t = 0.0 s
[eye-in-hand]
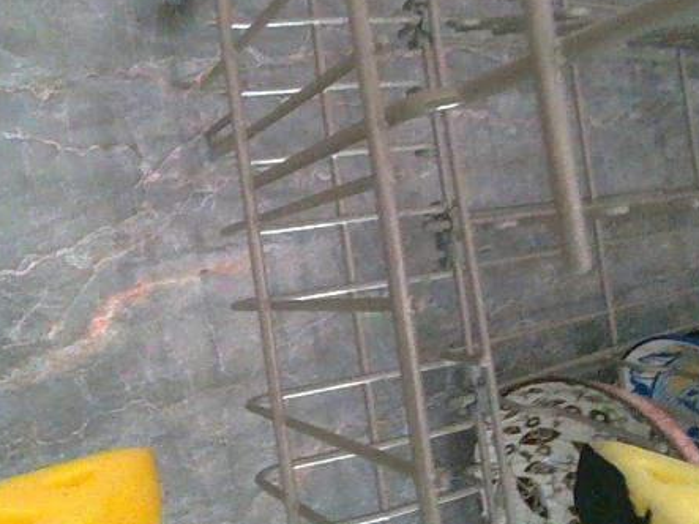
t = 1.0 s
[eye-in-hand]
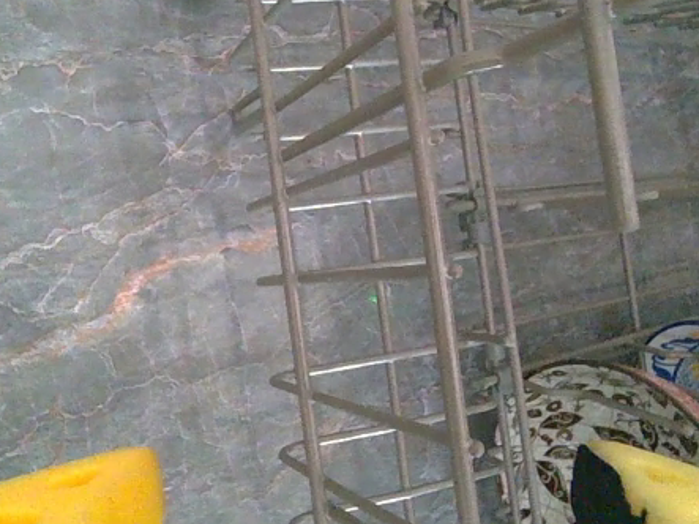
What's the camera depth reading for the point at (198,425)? I'd say 27 cm.
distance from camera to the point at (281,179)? 20 cm, roughly.
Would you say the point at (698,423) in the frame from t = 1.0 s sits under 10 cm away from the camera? No
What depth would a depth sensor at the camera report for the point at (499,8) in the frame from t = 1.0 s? The point at (499,8) in the frame from t = 1.0 s sits about 37 cm away.
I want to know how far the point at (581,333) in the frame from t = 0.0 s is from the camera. 39 cm from the camera.
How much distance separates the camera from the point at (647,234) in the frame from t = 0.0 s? About 44 cm.
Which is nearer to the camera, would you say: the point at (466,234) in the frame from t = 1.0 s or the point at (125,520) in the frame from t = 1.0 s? The point at (125,520) in the frame from t = 1.0 s is closest.
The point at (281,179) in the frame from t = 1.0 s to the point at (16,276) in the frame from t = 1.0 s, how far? Looks like 12 cm.
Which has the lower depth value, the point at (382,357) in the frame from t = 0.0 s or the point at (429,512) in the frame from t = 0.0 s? It's the point at (429,512) in the frame from t = 0.0 s.
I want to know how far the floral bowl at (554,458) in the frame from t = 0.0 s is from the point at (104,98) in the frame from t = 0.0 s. Close to 28 cm.
